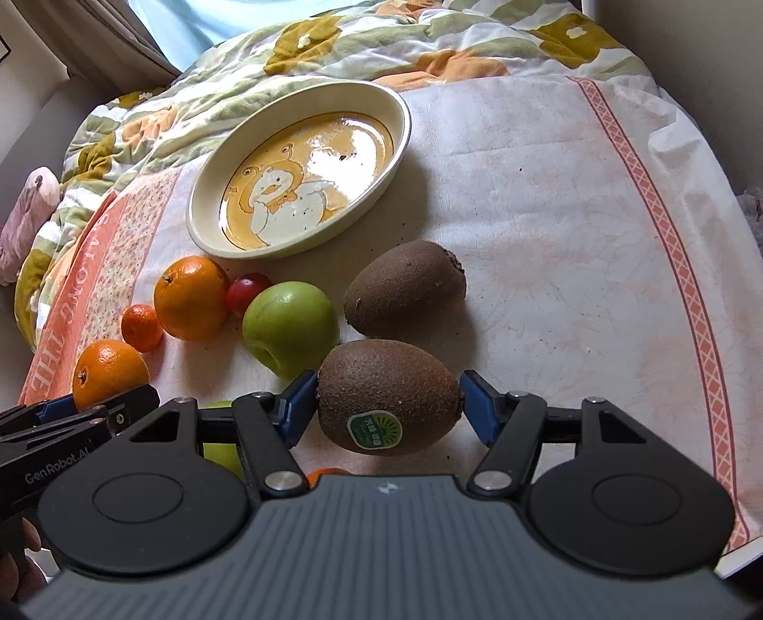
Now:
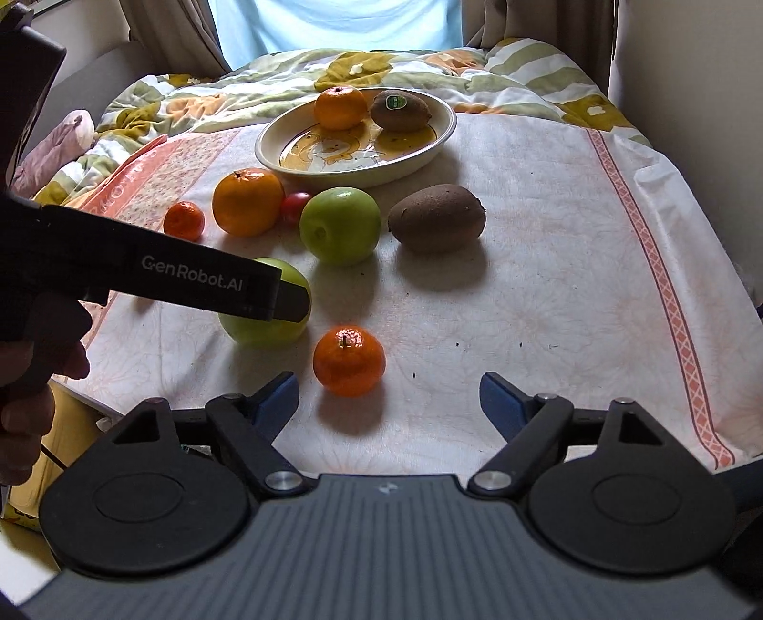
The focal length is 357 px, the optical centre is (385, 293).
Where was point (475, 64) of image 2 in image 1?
[431, 3]
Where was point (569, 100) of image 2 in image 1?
[543, 24]
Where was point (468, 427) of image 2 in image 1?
hidden
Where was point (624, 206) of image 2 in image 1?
[643, 196]
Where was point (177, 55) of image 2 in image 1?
[121, 75]
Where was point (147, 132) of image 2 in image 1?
[110, 168]
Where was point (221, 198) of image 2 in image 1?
[159, 311]
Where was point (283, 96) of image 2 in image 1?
[234, 90]
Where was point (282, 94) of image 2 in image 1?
[233, 88]
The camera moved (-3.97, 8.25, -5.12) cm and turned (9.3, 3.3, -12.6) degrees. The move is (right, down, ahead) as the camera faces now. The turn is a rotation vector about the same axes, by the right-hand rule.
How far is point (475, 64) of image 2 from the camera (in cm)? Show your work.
Same point in image 1: (431, 3)
Lens distortion: too large to triangulate
Estimated depth ≈ 99.5 cm
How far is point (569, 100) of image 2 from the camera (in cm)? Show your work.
Same point in image 1: (543, 24)
Lens distortion: too large to triangulate
Estimated depth ≈ 77.9 cm
